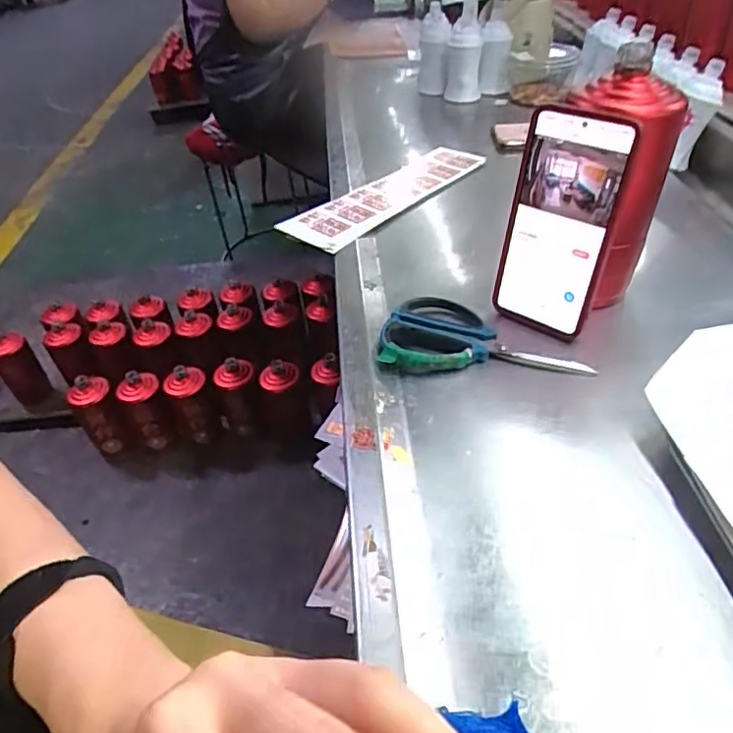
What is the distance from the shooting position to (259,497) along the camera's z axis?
1.105m

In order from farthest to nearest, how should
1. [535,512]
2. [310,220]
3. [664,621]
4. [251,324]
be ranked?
[251,324], [310,220], [535,512], [664,621]

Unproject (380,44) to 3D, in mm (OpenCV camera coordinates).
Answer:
(32, -712, 1310)

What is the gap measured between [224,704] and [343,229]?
527 millimetres

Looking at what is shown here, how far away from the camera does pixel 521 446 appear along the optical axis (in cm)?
40.3

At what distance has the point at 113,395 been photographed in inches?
44.64

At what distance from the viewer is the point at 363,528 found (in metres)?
0.354

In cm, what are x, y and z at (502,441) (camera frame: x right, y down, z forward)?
(9.3, 5.2, 40.7)

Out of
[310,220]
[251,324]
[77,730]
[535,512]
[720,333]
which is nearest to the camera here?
[77,730]

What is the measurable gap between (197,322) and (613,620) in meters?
1.093

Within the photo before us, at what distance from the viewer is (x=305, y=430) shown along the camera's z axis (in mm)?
1154

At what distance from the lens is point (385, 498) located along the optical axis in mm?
372

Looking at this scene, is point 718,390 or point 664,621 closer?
point 664,621

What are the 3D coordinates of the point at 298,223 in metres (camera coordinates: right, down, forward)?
(-0.074, -0.155, 0.642)

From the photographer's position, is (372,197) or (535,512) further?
(372,197)

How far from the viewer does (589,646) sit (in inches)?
12.29

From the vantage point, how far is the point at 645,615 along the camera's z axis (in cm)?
31.8

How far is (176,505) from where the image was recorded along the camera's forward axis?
1.157m

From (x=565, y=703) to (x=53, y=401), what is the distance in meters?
1.451

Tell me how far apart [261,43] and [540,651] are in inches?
54.85

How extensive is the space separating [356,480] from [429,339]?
0.495ft

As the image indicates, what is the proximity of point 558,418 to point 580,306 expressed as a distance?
10.5 centimetres

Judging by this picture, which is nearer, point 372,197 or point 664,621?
point 664,621
